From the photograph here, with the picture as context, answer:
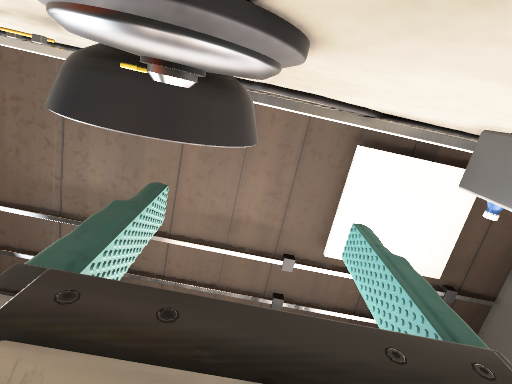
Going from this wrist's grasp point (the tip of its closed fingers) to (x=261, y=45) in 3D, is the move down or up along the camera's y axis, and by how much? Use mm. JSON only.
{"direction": "up", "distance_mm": 80}

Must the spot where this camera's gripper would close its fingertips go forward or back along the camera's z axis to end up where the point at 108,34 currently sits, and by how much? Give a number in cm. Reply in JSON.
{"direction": "back", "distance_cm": 6.1}

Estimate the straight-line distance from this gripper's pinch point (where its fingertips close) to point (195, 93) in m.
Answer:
0.211

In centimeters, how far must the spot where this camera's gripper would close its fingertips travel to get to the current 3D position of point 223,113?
21.4

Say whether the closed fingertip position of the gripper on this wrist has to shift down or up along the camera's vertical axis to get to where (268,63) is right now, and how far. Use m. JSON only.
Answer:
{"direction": "up", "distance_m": 0.079}

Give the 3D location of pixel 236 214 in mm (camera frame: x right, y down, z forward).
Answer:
(-133, 154, 2093)

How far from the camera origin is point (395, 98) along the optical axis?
0.348 m

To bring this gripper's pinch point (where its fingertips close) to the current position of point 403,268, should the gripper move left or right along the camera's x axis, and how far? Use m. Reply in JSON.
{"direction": "right", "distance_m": 0.064}

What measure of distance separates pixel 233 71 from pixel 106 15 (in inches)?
2.39

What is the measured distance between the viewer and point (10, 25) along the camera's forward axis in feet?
2.078

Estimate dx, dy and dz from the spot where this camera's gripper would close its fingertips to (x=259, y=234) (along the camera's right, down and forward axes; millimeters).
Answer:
(23, 278, 1952)

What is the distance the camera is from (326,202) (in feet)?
6.780

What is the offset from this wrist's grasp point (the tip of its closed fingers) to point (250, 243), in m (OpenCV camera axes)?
(-0.040, 0.344, 1.972)

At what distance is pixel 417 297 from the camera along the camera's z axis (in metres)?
0.116

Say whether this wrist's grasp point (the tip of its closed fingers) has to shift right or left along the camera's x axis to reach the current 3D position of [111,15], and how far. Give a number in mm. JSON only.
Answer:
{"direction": "left", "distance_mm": 55}

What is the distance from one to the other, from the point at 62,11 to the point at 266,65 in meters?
0.086

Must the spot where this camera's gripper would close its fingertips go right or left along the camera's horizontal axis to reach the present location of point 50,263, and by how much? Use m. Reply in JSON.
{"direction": "left", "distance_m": 0.060}

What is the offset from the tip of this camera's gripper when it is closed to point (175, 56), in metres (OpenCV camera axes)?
(-0.038, -0.080, -0.046)

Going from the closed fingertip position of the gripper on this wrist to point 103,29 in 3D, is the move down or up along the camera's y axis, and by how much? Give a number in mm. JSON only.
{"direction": "up", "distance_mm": 83}

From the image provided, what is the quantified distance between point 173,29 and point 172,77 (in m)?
0.049
